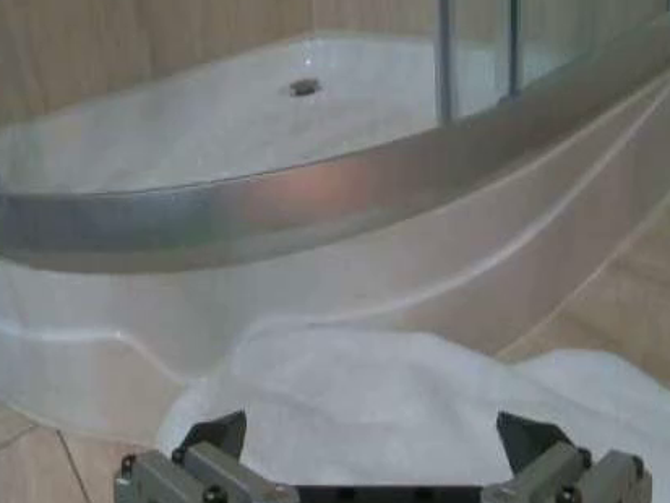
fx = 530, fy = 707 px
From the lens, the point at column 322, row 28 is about 1.319 meters away.
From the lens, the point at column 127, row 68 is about 1.103 meters away.
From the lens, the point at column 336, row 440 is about 0.367 meters away.
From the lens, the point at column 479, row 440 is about 0.361 meters away.
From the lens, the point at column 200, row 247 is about 0.481 meters away.
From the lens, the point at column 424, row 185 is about 0.496 meters away.
